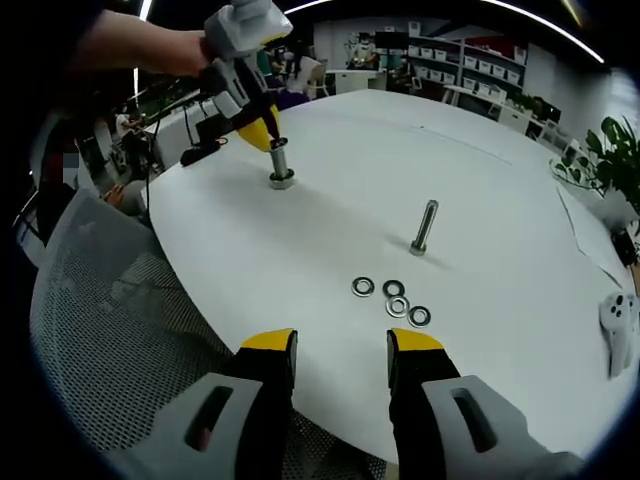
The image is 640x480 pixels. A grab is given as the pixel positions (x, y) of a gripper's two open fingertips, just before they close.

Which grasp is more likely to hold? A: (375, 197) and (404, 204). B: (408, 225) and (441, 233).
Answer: B

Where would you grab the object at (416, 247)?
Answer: [[401, 222], [448, 235]]

